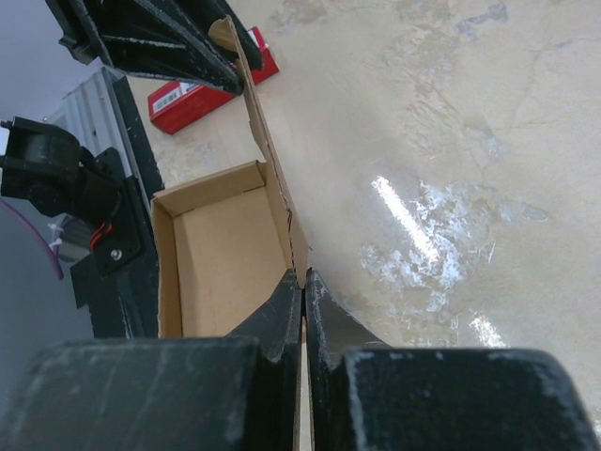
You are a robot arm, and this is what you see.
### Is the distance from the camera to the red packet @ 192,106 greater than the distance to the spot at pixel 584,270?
yep

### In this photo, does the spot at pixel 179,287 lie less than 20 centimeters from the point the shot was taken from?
nope

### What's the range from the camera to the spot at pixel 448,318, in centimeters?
32.3 centimeters

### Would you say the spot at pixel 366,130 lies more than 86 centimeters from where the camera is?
nope

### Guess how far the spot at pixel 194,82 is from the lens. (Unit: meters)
0.219 meters

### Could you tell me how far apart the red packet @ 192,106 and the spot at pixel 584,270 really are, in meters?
0.477 meters

